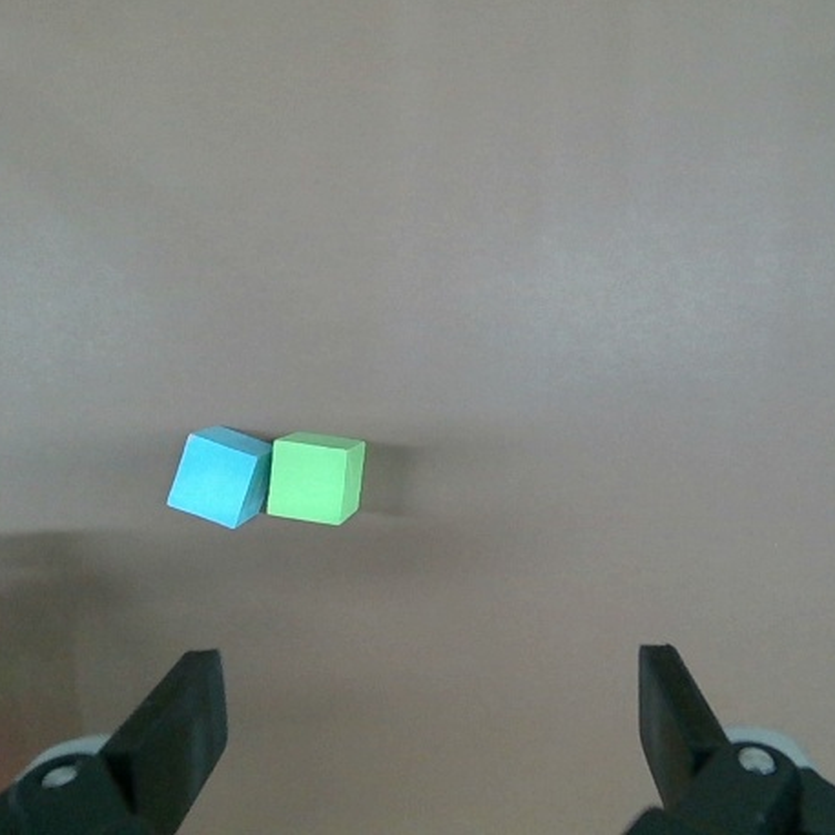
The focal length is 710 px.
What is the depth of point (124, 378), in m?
0.61
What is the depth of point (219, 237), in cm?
60.0
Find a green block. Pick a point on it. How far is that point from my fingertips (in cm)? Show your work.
Where the fingertips would meet: at (433, 657), depth ≈ 16.4 cm
Green block: at (316, 474), depth ≈ 54.9 cm
Ahead = object depth - fingertip depth = 54.9 - 16.4 = 38.5 cm
Right of the fingertips ≈ -11.7 cm
Down from the fingertips ≈ -0.2 cm
Distance = √(ahead² + right² + down²) = √(38.5² + (-11.7)² + (-0.2)²) = 40.2 cm
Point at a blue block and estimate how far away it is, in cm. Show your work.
Position in the image: (223, 474)
Edges: (181, 462), (266, 490)
Size in the image = √((266 - 181)² + (490 - 462)²) = 89 px
Real size ≈ 6.9 cm
Depth = focal length · real size / size in the image = 710 · 6.9 / 89 = 55.0 cm
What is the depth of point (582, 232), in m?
0.59
